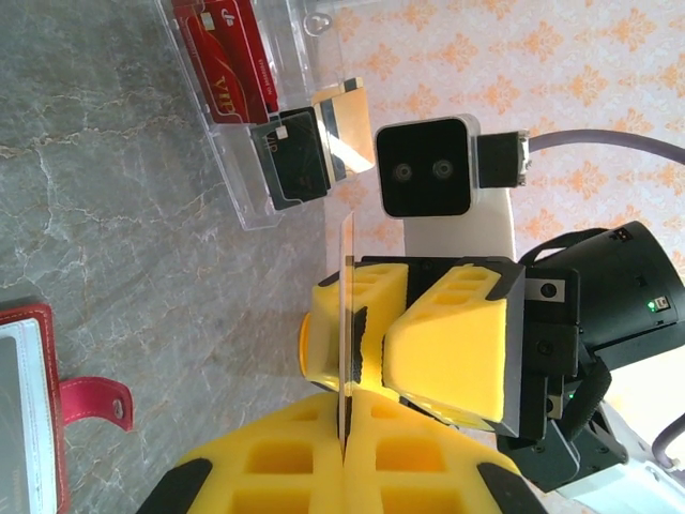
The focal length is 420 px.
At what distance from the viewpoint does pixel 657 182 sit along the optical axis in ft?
1.980

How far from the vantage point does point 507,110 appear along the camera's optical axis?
2.134 feet

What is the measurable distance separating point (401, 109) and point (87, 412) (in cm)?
62.3

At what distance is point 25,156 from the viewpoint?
191mm

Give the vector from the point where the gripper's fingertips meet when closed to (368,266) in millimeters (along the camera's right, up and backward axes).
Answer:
(12, 31, -81)

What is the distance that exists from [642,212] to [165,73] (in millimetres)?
654

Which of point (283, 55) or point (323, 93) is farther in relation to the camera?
point (323, 93)

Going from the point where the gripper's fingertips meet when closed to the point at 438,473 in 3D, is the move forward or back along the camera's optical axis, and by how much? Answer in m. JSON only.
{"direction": "back", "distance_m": 0.033}

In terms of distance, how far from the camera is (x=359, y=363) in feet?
0.421

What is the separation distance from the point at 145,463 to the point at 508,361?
245 millimetres

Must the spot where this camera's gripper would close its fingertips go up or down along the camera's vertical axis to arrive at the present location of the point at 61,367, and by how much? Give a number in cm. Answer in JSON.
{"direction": "down", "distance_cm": 2.0}

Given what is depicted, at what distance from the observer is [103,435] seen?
0.763 ft

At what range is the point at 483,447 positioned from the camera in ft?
0.222

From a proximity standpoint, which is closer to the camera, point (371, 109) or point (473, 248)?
point (473, 248)

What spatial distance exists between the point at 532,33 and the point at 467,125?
0.595 m

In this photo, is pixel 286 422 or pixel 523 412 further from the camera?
pixel 523 412

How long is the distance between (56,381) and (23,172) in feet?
0.321

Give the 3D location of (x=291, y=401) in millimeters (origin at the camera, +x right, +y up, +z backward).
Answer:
(-57, -177, -522)

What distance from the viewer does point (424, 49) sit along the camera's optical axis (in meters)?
0.675

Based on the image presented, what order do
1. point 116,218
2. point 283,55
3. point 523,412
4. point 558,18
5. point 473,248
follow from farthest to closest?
point 558,18 → point 283,55 → point 116,218 → point 473,248 → point 523,412

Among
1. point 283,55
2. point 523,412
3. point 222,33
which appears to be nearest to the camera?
point 523,412

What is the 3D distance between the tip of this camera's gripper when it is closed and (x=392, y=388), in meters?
0.019

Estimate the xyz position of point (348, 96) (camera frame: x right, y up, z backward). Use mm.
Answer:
(10, 152, -397)

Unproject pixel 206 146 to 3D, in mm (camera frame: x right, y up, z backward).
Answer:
(-106, 90, -339)

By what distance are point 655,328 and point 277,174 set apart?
11.96 inches

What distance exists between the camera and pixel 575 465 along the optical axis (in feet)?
0.763

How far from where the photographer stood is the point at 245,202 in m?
0.399
